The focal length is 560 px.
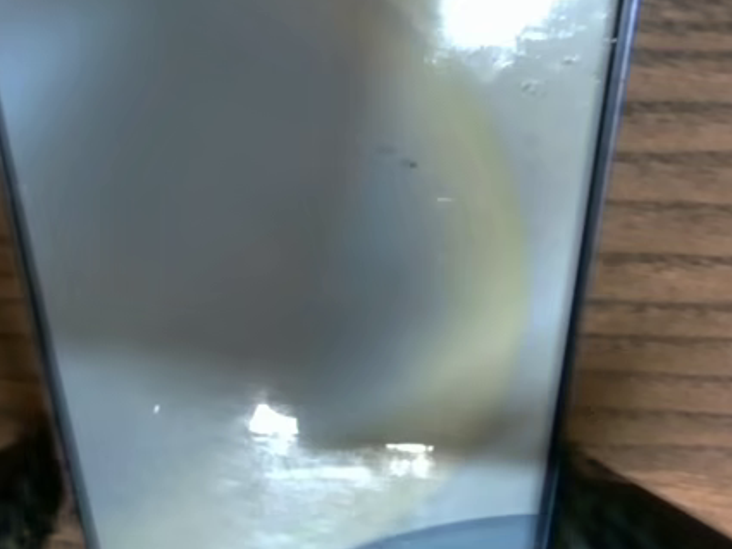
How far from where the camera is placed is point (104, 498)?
3.37 inches

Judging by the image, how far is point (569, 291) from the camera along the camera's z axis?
86mm

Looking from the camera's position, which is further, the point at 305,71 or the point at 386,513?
the point at 386,513

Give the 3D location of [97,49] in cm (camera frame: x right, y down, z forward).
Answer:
(-3.3, -2.8, 6.6)

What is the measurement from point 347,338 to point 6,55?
0.193ft

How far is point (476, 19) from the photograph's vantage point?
0.220 feet

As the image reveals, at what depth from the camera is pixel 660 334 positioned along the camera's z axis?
0.305 ft

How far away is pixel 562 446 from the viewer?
0.304ft

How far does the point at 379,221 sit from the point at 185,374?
0.036m

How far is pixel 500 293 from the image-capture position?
0.082 metres

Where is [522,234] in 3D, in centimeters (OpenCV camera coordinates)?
(2.1, -0.5, 7.9)

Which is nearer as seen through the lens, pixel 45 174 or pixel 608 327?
pixel 45 174

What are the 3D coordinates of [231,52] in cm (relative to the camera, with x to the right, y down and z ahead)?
(-1.7, -2.7, 6.7)

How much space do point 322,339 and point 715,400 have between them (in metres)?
0.067

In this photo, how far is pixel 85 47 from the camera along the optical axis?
66 millimetres

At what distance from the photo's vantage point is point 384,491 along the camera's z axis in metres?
0.088

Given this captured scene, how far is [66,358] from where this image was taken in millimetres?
79

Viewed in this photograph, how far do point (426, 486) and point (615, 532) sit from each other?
2.6cm

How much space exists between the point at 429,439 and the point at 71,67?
7.2 cm
